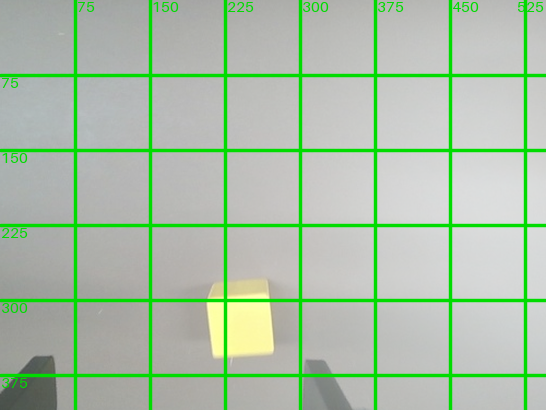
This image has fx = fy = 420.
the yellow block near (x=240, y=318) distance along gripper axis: 16.7 cm
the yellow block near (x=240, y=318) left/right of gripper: Right
